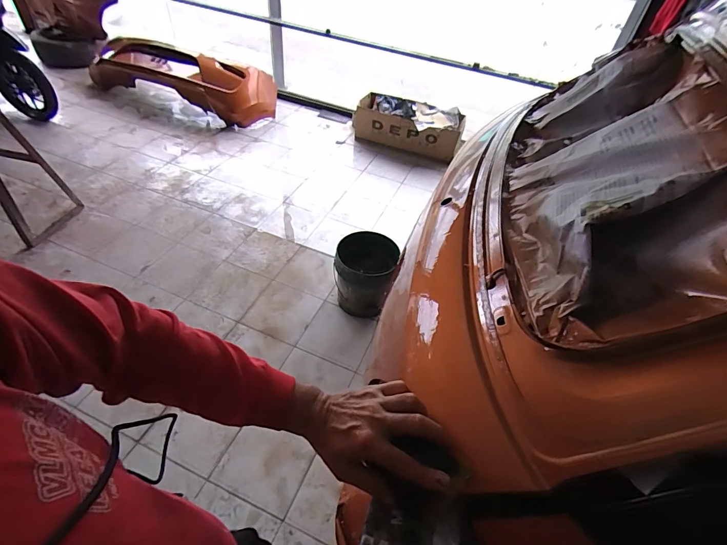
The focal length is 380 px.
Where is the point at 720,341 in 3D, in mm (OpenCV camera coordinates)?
(330, 64, 356)

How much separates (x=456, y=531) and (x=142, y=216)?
224.9cm

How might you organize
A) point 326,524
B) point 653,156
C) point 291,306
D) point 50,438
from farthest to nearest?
point 291,306, point 326,524, point 653,156, point 50,438

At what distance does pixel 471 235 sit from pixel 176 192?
6.997 ft

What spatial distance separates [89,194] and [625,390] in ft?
8.687

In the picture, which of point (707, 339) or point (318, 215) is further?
point (318, 215)

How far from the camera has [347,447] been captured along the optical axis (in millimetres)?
422

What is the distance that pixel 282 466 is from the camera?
1367mm

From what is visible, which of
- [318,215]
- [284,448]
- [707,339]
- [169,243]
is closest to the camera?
[707,339]

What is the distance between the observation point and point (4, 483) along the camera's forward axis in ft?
0.648

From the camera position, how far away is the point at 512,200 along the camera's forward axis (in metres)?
0.694

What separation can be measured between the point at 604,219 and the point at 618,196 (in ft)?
0.174

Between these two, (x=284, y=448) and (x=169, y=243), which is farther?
(x=169, y=243)

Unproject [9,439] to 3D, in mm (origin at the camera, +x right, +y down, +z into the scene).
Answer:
(-195, 92, 212)

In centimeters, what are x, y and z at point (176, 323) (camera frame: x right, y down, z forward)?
(-20.7, 5.7, 42.4)

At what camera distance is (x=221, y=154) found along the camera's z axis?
106.07 inches

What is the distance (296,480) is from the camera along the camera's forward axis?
1.342 metres

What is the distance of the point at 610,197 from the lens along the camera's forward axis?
48.4cm

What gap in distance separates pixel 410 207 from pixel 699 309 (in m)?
2.131

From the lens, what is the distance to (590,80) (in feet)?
2.764

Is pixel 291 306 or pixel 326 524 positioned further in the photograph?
pixel 291 306

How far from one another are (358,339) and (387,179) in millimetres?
1298

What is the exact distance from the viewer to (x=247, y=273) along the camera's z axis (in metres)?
1.967
